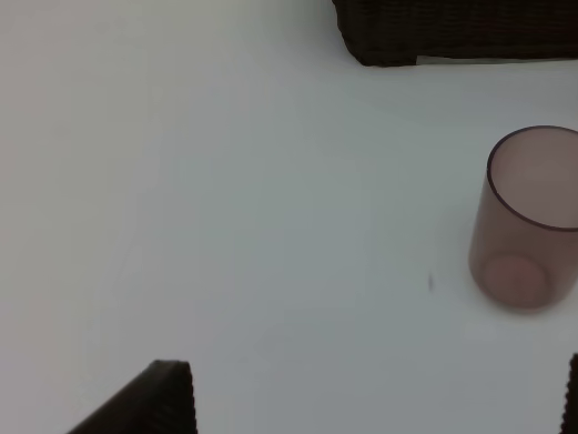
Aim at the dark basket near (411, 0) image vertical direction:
up
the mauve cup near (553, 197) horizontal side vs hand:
right
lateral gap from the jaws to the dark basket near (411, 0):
3 centimetres to the right
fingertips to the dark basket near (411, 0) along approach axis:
39 centimetres
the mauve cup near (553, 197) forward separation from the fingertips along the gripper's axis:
25 centimetres
